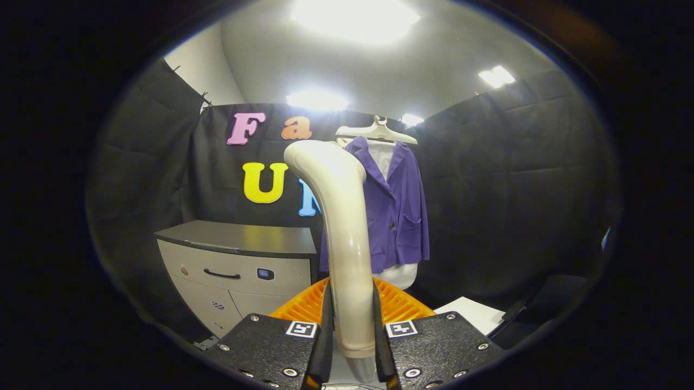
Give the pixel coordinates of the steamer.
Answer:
[341,216]

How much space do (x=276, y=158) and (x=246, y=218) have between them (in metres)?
0.496

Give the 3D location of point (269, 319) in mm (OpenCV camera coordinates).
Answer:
(-42, 69, 64)

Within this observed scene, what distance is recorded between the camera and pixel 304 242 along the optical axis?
50.4 centimetres

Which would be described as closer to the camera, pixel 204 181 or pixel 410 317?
pixel 410 317

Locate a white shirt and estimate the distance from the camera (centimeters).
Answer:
[382,155], 70.7 centimeters

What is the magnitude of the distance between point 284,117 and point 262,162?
1.454 feet

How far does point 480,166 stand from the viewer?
760mm

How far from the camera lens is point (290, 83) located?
2000mm

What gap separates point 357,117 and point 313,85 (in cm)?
162.1

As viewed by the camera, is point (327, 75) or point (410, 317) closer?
point (410, 317)

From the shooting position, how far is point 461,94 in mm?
1976

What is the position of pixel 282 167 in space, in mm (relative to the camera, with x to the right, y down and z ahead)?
(-464, -268, 1125)

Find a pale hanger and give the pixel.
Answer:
(377, 132)

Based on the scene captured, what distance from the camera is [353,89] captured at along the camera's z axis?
2346 millimetres

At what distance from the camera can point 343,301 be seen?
4.08 inches

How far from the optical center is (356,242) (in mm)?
124

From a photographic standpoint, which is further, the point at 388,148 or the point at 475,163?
the point at 475,163

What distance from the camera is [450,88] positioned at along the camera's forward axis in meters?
1.908

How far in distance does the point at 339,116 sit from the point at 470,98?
41.06 inches
